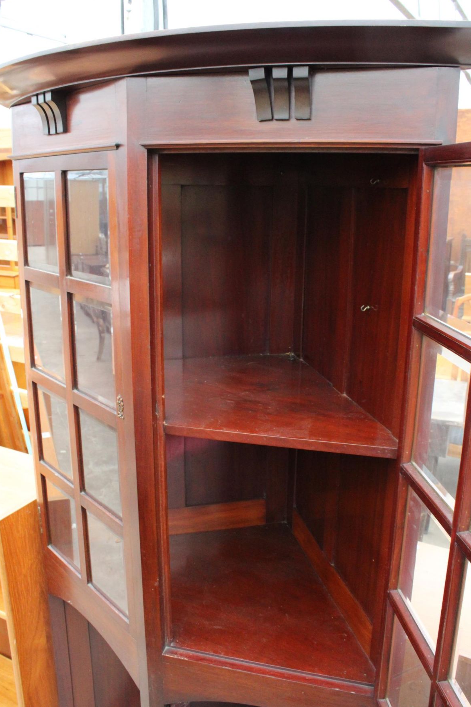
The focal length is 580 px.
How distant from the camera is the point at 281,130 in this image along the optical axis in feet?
3.39

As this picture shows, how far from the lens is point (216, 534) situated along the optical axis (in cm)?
194

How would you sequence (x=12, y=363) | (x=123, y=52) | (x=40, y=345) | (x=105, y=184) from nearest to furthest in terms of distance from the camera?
(x=123, y=52) < (x=105, y=184) < (x=40, y=345) < (x=12, y=363)

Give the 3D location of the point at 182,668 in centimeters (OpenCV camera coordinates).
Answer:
(-13, 77, 141)

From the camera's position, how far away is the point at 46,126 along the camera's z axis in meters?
1.33

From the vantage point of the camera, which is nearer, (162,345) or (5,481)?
(162,345)

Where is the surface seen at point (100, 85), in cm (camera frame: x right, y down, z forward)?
(-27, -53, 115)

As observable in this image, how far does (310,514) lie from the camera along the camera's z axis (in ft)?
6.04

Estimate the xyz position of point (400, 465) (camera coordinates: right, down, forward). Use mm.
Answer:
(328, 223, 1152)

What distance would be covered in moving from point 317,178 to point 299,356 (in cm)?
55

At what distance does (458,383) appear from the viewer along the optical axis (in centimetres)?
92

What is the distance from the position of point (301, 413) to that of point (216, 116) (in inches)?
26.4

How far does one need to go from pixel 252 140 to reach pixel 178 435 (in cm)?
64

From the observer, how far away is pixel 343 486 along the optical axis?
61.5 inches

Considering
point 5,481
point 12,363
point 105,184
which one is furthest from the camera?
point 12,363

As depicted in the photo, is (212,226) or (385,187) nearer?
(385,187)

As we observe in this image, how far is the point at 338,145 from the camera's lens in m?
1.03

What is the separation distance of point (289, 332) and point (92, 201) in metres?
0.81

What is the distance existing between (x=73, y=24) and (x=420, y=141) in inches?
211

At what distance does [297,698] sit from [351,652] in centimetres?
17

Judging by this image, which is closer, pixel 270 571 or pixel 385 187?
pixel 385 187

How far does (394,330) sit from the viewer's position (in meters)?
1.20

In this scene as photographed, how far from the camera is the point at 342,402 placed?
1.44 metres
